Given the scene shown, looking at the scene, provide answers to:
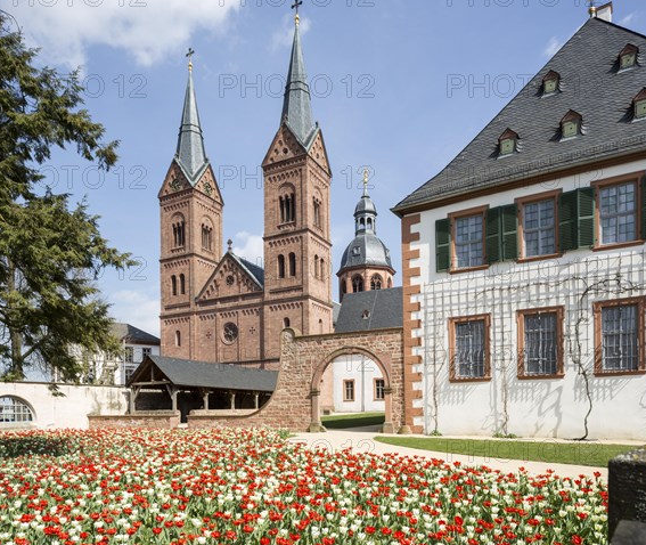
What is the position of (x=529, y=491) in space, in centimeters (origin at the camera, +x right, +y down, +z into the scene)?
(273, 290, 759)

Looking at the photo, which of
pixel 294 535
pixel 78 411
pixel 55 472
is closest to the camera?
pixel 294 535

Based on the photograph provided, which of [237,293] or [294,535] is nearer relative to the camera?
[294,535]

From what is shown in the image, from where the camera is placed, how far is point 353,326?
186ft

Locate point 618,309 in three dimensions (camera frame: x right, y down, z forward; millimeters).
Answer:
(7998, 1004, 15466)

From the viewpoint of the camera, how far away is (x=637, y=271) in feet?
49.9

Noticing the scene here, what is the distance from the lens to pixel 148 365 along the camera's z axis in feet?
93.4

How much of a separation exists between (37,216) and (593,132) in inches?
593

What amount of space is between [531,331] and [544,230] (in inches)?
118

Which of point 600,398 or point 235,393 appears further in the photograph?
point 235,393

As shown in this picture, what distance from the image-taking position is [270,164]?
5335 centimetres

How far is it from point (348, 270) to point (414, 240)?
180 ft

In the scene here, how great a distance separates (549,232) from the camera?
16.8m

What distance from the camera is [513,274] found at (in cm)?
1710

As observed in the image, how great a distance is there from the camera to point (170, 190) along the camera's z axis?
59128mm

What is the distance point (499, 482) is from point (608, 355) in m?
9.32

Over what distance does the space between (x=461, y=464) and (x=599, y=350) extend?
734cm

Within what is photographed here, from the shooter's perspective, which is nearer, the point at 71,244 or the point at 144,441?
the point at 71,244

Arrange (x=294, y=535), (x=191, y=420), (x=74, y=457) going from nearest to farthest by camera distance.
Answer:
(x=294, y=535)
(x=74, y=457)
(x=191, y=420)

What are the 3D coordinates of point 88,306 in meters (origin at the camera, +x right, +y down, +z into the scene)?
(-5.07, 0.73, 12.47)

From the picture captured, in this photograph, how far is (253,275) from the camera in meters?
53.3

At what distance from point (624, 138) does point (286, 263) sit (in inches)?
1457

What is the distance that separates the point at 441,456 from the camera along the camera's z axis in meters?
12.0
